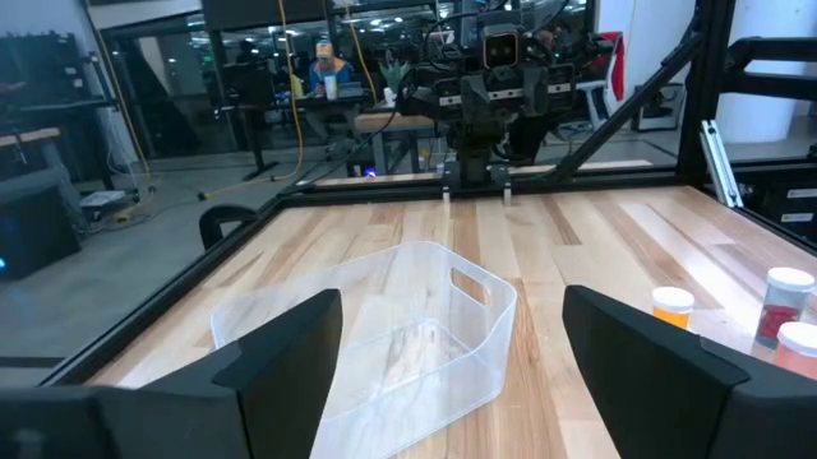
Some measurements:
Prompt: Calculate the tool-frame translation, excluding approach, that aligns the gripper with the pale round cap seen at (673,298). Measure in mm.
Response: 176 to the right and 89 down

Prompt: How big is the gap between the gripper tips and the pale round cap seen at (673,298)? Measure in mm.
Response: 257

